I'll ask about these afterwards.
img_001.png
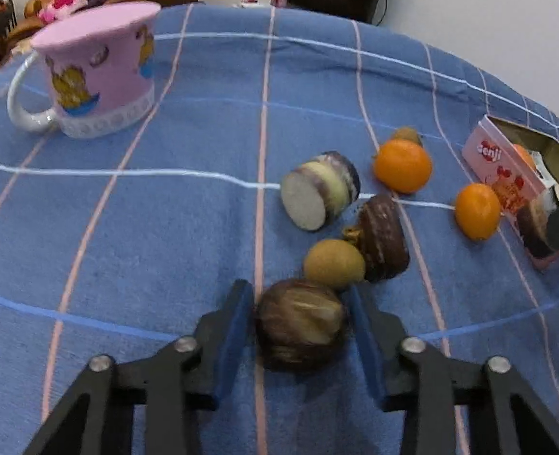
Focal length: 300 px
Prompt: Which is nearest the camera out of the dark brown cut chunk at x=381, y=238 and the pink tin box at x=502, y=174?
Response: the dark brown cut chunk

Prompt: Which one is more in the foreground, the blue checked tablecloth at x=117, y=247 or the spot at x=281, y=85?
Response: the blue checked tablecloth at x=117, y=247

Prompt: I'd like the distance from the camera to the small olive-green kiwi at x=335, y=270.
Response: ~12.0 centimeters

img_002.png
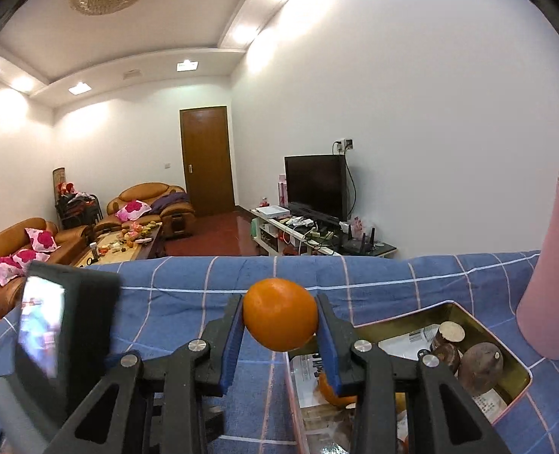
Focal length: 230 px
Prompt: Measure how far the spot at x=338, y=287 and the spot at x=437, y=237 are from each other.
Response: ~107.1 centimeters

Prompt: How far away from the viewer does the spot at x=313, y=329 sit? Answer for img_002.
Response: ~10.0 centimeters

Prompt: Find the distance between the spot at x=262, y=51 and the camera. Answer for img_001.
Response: ~24.5 centimeters

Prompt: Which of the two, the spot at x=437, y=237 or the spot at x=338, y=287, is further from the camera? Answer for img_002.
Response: the spot at x=437, y=237

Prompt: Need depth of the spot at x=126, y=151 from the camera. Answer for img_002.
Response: ~331.0 centimeters

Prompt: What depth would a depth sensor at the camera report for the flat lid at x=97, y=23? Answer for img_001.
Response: ~12.9 centimeters

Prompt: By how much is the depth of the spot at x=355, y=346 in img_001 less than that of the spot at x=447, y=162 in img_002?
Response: 77.1 centimeters

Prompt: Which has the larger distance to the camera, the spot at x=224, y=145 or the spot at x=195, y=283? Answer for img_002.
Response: the spot at x=224, y=145

